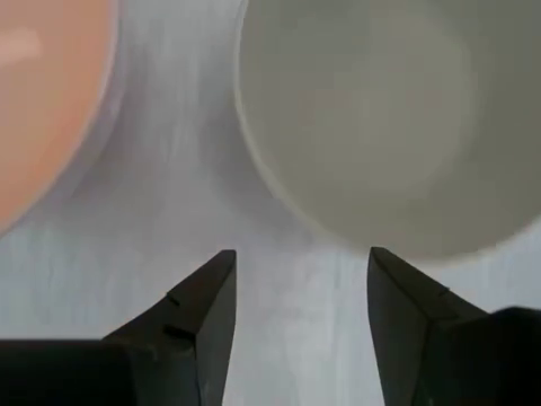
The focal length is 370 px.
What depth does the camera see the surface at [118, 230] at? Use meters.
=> 0.20 m.
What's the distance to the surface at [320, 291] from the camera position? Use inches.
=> 9 in.
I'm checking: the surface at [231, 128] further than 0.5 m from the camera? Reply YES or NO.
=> NO.
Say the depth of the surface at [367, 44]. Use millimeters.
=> 225 mm.
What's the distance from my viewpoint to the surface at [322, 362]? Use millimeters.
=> 219 mm.
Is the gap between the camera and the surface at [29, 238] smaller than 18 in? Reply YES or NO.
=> YES.
